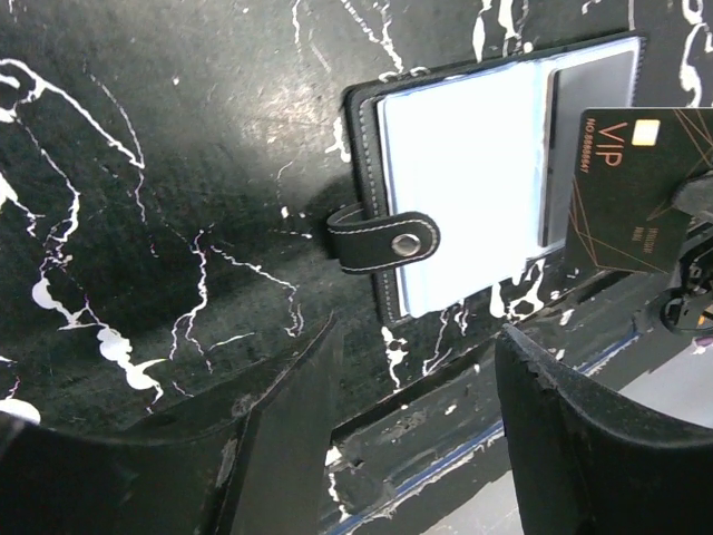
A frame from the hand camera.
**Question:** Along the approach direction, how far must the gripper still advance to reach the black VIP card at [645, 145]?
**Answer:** 8.4 centimetres

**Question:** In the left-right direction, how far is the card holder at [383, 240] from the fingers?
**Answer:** 1.1 centimetres left

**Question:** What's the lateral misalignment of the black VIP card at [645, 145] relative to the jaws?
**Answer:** 9.4 centimetres right

